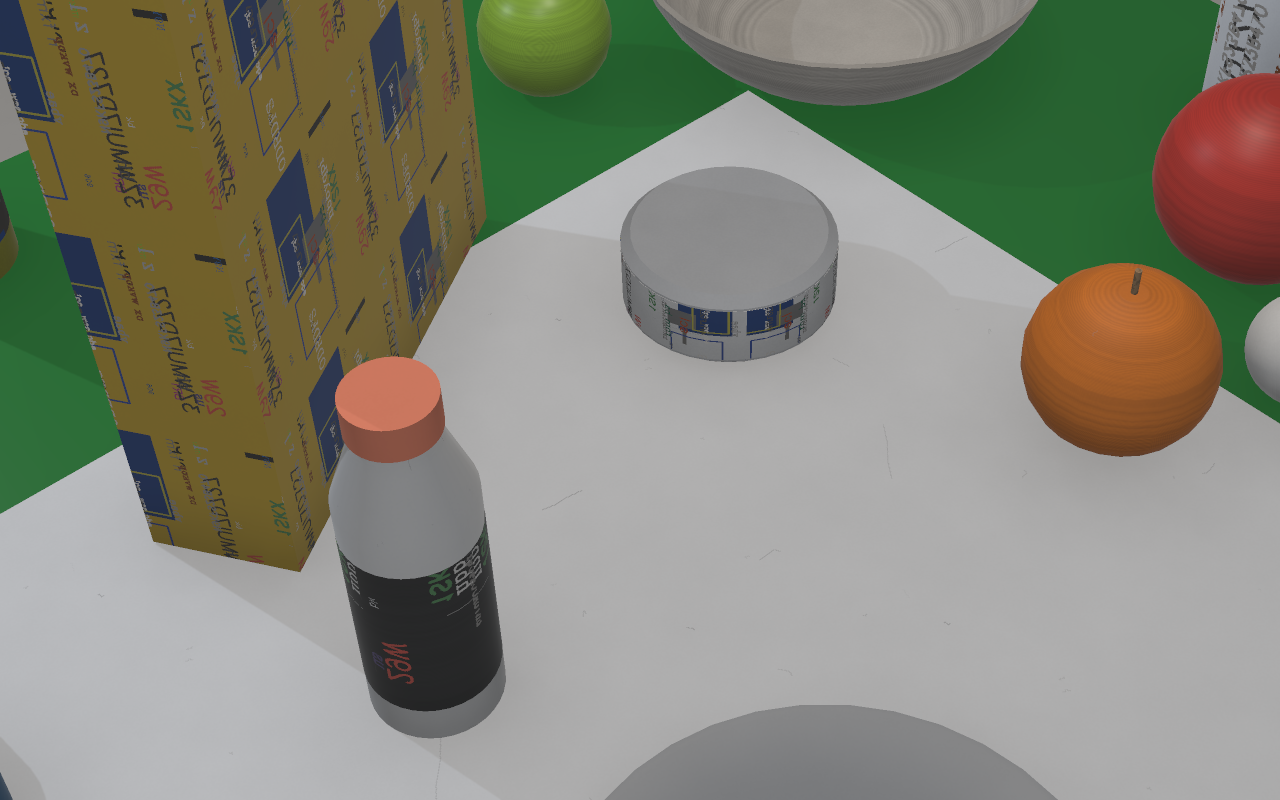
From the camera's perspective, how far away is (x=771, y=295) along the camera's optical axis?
2.384 ft

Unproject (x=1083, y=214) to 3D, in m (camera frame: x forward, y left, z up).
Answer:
(0.806, -0.184, 0.077)

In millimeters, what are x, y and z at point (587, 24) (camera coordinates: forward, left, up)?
(842, 23, 163)

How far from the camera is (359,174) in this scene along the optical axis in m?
0.669

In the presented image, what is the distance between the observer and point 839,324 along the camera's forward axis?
763mm

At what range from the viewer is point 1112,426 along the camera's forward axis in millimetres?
674

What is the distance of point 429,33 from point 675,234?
0.399 feet

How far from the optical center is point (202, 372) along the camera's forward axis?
61.8 cm

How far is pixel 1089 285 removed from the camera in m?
0.682

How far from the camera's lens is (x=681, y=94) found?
873mm

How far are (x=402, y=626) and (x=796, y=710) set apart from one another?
12.8 centimetres

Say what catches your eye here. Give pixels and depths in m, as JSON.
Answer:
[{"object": "can", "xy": [729, 264], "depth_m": 0.737}]

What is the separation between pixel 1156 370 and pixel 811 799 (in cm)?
19.3

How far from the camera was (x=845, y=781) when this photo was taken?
1.975ft

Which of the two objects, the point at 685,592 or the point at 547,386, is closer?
the point at 685,592

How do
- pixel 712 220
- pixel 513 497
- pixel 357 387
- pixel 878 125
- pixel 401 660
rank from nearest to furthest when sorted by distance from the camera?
pixel 357 387
pixel 401 660
pixel 513 497
pixel 712 220
pixel 878 125

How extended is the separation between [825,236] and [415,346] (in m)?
0.165

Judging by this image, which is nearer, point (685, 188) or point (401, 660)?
point (401, 660)
